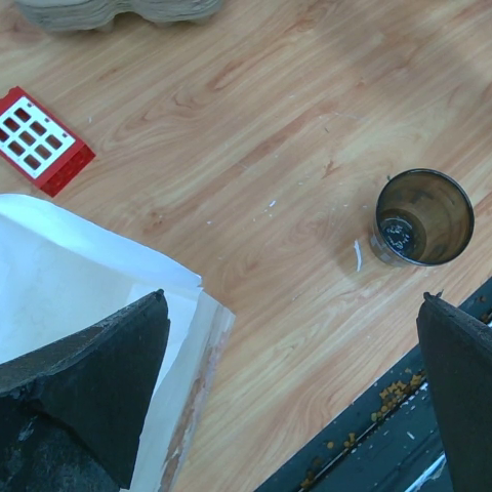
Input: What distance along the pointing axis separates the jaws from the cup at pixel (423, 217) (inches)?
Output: The cup at pixel (423, 217) lies ahead of the gripper tips, along the gripper axis, by 9.3 inches.
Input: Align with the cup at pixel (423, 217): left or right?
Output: In the photo, the cup at pixel (423, 217) is found to the right of the gripper.
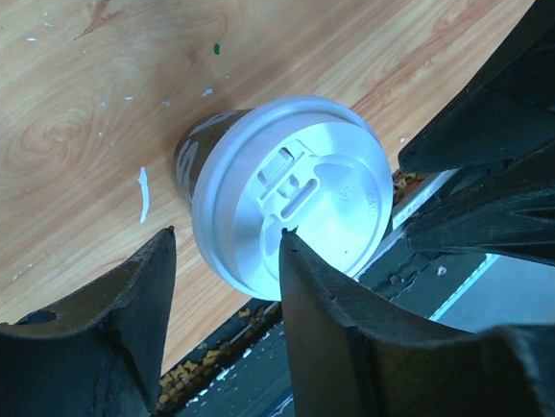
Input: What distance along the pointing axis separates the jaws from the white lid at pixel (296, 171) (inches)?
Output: The white lid at pixel (296, 171) lies ahead of the gripper tips, along the gripper axis, by 0.9 inches.
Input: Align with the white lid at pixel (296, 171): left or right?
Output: In the photo, the white lid at pixel (296, 171) is found to the right of the gripper.
